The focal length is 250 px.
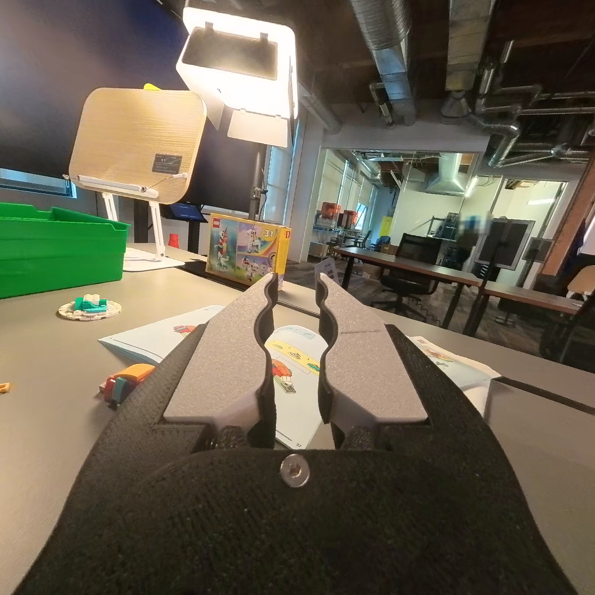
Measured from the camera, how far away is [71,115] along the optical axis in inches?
45.63

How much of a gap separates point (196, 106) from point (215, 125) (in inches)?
7.66

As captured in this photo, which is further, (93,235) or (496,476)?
(93,235)

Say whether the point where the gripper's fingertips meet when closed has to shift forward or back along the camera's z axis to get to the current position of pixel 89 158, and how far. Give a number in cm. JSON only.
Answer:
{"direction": "forward", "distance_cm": 42.8}

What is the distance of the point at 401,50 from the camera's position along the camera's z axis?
2.561 metres

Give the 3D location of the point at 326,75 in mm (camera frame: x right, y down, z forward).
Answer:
(455, -3530, 3963)

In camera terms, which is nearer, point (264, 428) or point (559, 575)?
point (559, 575)

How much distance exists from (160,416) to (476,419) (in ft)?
0.265

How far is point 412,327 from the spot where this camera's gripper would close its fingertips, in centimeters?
41.0

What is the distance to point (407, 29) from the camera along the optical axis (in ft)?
7.856

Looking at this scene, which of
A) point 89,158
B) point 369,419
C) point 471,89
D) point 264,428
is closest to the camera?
point 369,419

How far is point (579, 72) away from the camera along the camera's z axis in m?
2.989

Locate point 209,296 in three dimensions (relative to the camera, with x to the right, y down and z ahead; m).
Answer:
(-0.163, -0.003, 0.465)

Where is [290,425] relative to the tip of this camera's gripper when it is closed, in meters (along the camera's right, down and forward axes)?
(-0.006, 0.116, 0.047)

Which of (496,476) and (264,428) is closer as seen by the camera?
(496,476)

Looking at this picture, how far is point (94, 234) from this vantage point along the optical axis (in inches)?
15.36

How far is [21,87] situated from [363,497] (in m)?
1.747

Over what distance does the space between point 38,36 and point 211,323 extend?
1.743 m

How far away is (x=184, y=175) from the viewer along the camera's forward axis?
1.654ft

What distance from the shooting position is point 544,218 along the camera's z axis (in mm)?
4717

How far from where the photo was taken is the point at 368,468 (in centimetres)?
5.0

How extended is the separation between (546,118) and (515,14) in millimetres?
1976

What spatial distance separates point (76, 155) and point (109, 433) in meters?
0.807

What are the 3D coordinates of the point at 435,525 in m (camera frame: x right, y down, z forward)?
(0.024, 0.039, 0.043)

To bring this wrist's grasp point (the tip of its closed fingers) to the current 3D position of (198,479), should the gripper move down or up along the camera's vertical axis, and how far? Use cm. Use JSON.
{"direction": "down", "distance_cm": 4.9}

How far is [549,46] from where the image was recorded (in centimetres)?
278.7

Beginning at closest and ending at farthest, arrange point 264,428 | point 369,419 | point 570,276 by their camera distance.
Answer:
point 369,419, point 264,428, point 570,276
